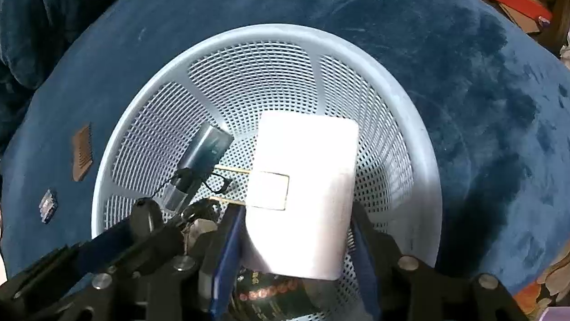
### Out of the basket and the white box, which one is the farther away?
I'd go with the basket.

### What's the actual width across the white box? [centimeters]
4.1 cm

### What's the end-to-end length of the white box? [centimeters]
Around 6.4 cm long.

